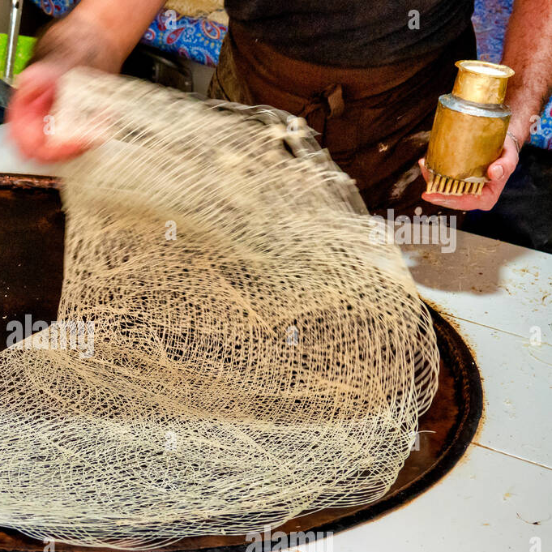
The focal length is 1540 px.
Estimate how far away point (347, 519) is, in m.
1.311
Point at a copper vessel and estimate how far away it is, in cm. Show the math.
Position in the image: (468, 128)
Opposite edges: (447, 194), (489, 62)
Apparent span = √((489 - 447)² + (194 - 62)²) = 139 px
Physical span ≈ 12.9 cm
Distance = focal length · physical span / apparent span = 1540 · 12.9 / 139 = 142.9 cm
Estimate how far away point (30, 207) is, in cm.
183.7
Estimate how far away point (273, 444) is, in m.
1.419
